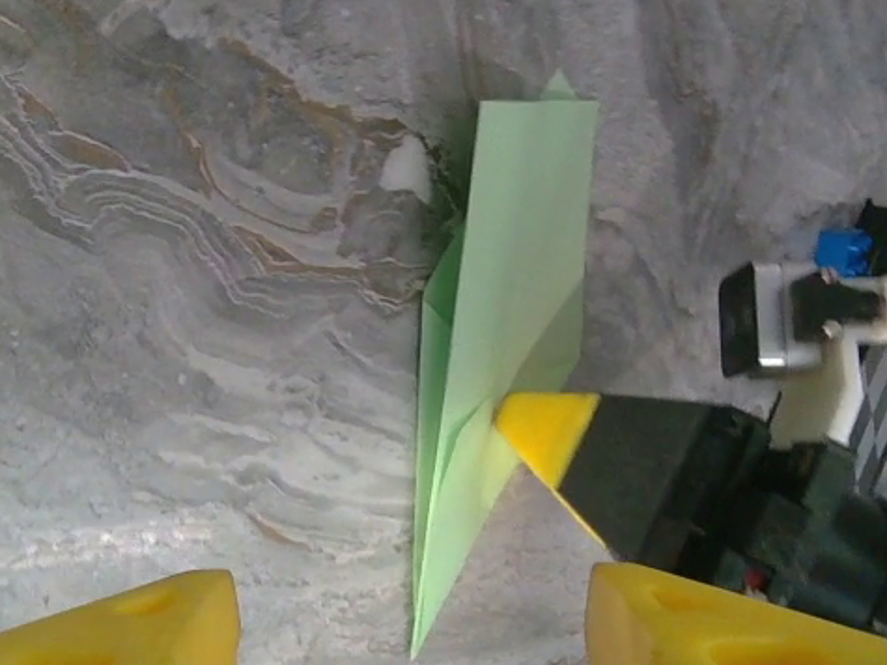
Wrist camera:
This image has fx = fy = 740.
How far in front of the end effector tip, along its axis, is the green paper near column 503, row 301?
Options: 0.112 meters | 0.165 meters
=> 0.165 meters
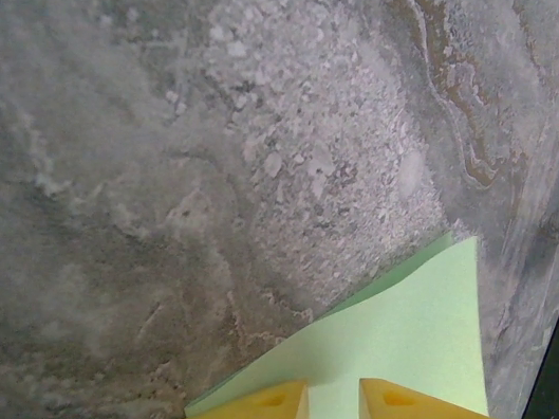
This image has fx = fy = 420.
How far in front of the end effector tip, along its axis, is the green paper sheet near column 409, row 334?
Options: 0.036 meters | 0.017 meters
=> 0.036 meters
